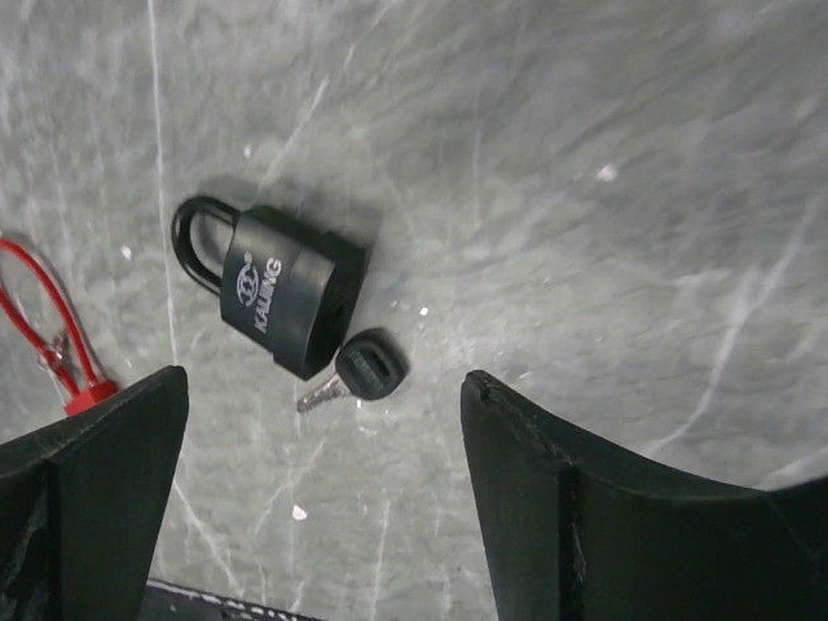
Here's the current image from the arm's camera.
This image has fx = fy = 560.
Q1. how far do the fingers have to go forward to get to the black padlock
[inches] Tell me briefly.
A1. Close to 2.3 inches.

Q2. In the direction the gripper is pointing, how far off is the key seen at (x=371, y=369) (inches)? Tell me briefly.
A2. 1.8 inches or so.

Q3. In image terms, is the key seen at (x=371, y=369) left of the end effector?
A3. No.

Q4. am I lined up on the black padlock to within 2 inches
A4. Yes.

